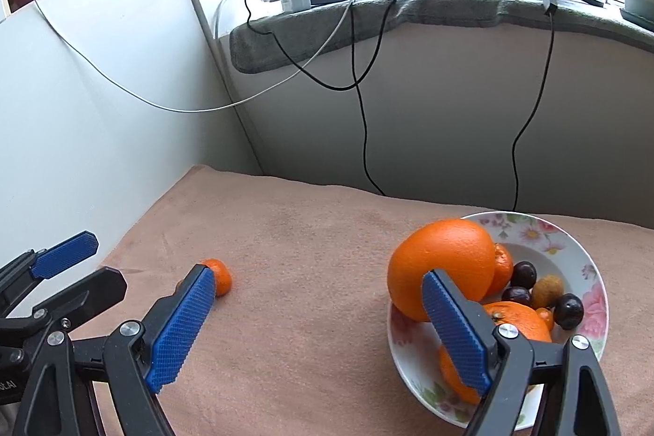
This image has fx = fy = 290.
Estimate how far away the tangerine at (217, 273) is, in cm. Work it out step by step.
Physical size ~ 3.7 cm
Endpoints: (210, 258), (227, 293)
Size in pixels = sqrt((227 - 210)**2 + (293 - 258)**2) = 39 px
Distance = focal length * physical size / size in pixels = 290 * 3.7 / 39 = 27.5 cm
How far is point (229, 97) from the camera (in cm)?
52.9
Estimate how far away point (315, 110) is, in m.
0.454
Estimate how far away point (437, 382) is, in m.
0.143
